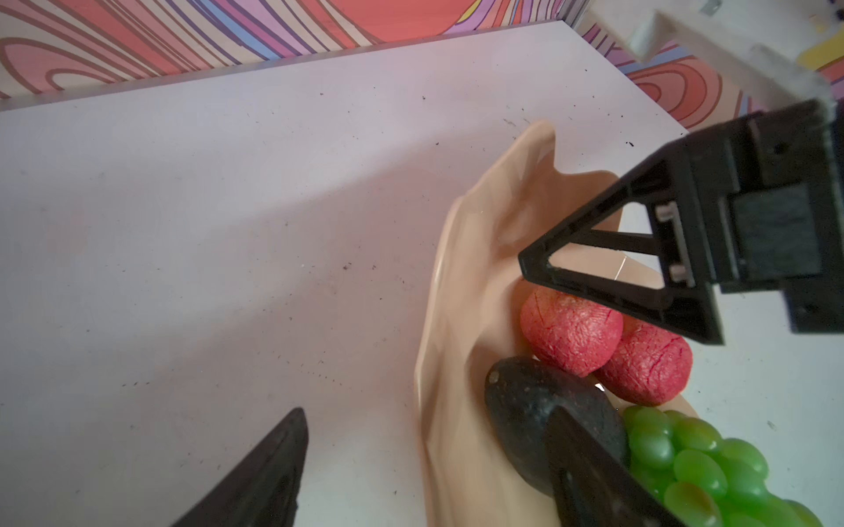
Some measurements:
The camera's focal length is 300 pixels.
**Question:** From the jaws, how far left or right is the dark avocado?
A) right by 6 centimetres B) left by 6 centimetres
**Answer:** A) right by 6 centimetres

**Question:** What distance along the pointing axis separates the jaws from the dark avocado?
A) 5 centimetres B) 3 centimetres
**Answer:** A) 5 centimetres

